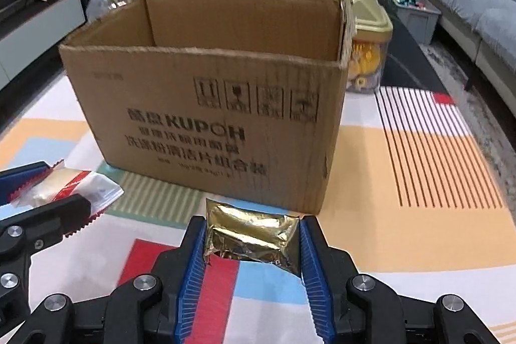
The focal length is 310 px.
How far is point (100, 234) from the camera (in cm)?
25.5
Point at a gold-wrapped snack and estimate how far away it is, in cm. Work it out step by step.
Pixel: (238, 233)
Edges: (249, 260), (258, 211)
Apparent span = sqrt((258 - 249)^2 + (260 - 211)^2) = 50 px
Actual span: about 1.9 cm
Depth = focal length * actual span / apparent span = 310 * 1.9 / 50 = 11.8 cm
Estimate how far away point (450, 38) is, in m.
1.52
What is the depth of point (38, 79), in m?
1.30
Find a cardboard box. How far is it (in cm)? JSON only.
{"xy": [219, 93], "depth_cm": 19.9}
